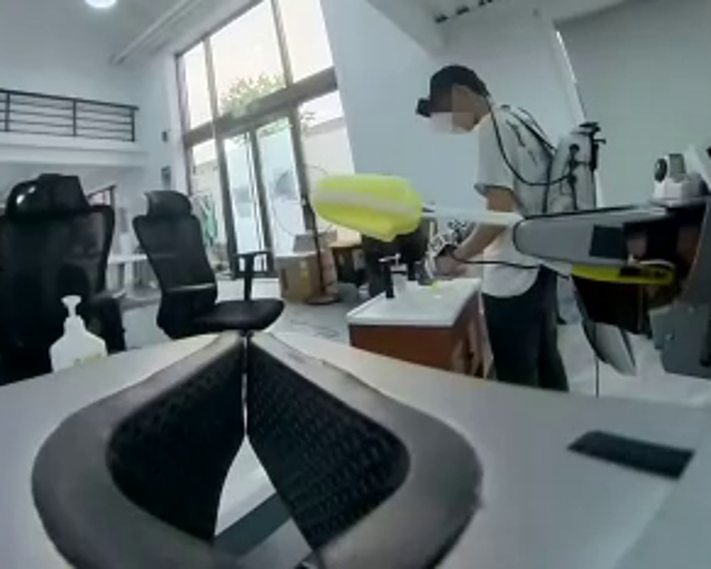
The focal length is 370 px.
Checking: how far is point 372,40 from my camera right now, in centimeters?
Close to 346.6 cm.

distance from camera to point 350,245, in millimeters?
The depth is 4073 mm.

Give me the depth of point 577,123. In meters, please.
2.977 m from the camera.

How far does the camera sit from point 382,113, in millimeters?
3676 mm.

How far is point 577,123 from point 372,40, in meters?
Approximately 2.234 m.

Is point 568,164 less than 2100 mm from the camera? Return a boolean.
True

